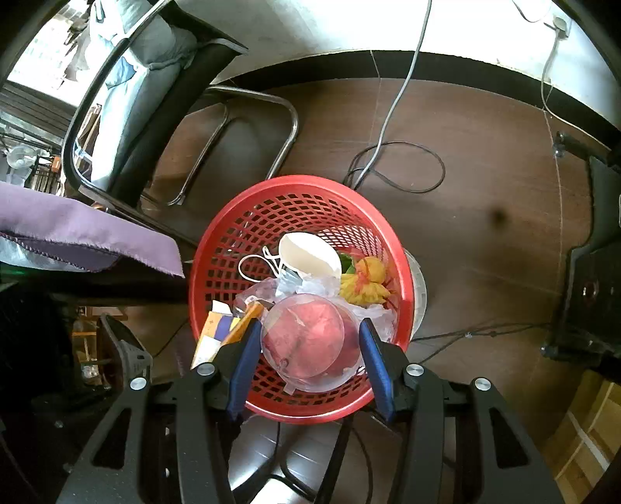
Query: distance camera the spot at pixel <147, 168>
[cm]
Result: That's 38.0 centimeters.
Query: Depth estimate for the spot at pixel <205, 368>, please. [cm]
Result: I'd estimate 7.5 centimeters.
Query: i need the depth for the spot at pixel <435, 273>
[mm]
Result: Roughly 517 millimeters from the viewpoint.
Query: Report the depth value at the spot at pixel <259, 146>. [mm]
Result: That's 779 millimeters.
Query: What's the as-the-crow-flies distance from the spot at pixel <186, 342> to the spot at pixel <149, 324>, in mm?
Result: I get 346 millimeters.
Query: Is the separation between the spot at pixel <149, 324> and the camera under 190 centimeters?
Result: Yes
